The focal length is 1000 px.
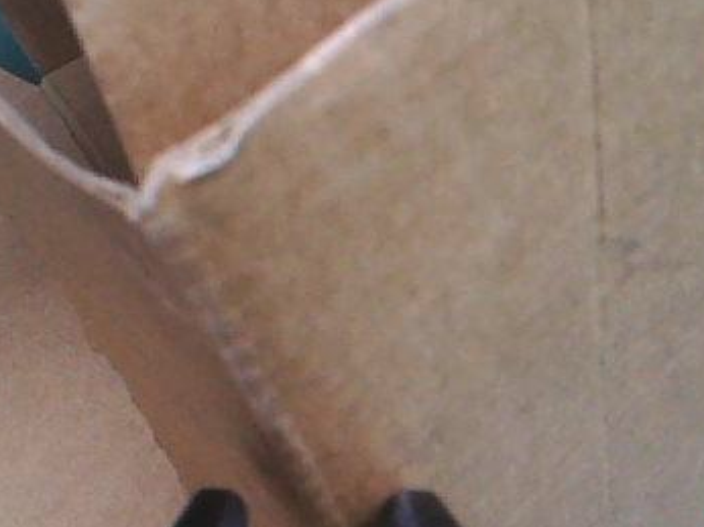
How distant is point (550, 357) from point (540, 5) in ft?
0.172

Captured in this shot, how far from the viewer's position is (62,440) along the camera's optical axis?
0.296 meters

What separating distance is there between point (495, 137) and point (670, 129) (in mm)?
32

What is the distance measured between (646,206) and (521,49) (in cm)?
4.0

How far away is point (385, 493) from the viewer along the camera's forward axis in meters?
0.121

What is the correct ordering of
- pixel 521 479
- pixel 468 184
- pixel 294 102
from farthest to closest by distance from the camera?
1. pixel 521 479
2. pixel 468 184
3. pixel 294 102

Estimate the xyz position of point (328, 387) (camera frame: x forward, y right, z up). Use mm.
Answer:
(102, -2, -13)

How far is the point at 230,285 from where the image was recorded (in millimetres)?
86

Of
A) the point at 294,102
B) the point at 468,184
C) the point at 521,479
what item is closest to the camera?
the point at 294,102

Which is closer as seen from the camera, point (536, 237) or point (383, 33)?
point (383, 33)

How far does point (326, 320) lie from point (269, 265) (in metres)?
0.011

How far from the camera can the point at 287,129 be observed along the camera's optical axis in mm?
82

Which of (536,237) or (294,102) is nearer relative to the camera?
(294,102)

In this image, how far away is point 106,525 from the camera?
0.274m

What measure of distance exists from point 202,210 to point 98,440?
0.229 meters

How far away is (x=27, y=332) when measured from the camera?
0.326 meters

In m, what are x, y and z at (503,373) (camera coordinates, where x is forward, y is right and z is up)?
(0.126, 0.019, -0.014)

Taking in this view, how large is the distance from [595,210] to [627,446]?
0.203ft

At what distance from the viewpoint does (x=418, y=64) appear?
0.288 feet

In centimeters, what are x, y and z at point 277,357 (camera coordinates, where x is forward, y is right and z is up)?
(9.5, -0.7, -0.9)

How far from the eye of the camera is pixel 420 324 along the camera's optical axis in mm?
108

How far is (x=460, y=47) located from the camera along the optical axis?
0.090 metres
